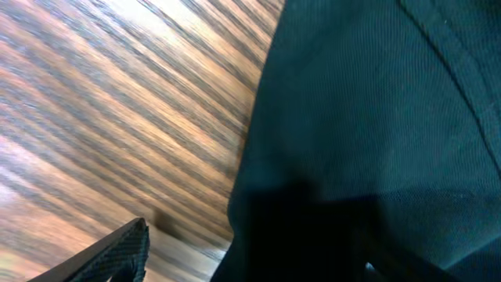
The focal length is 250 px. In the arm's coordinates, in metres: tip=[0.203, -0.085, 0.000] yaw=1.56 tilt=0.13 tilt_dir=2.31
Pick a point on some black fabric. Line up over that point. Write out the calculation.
Black fabric: at (374, 136)
Where the gripper would land: (246, 210)
Gap right in the picture: about 0.051 m
Gap up in the picture: about 0.033 m
Picture right, in the arm's axes = (cos(yaw), sin(yaw)) = (cos(1.56), sin(1.56)) = (0.011, 1.000)
Picture up, in the arm's axes = (-sin(yaw), cos(yaw)) = (-1.000, 0.011)
Move = gap right * picture right + gap up * picture up = 0.051 * (0.011, 1.000) + 0.033 * (-1.000, 0.011) = (-0.032, 0.051) m
New position = tip + move = (0.203, -0.085) + (-0.032, 0.051) = (0.171, -0.034) m
Length of the move = sqrt((-0.032)^2 + 0.051^2) = 0.060 m
Lined up to begin with (within 0.02 m)? 0.060 >= 0.02, so no
